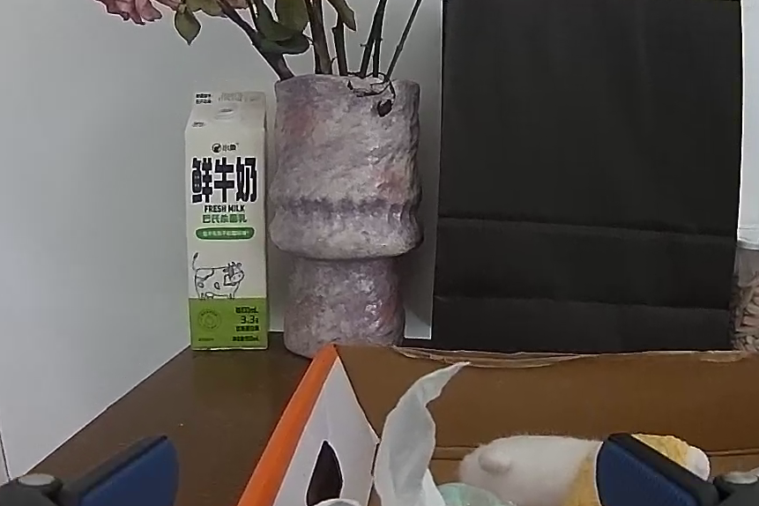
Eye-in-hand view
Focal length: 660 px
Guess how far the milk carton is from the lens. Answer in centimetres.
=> 58.3 centimetres
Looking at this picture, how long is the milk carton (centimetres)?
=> 23.7 centimetres
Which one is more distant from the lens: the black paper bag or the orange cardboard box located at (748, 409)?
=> the black paper bag
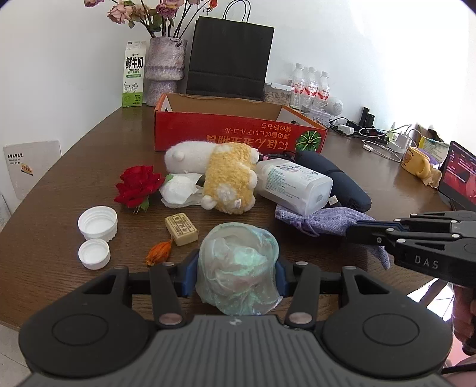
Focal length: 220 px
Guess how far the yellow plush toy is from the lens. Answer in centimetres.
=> 22.5 centimetres
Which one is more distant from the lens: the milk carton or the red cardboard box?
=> the milk carton
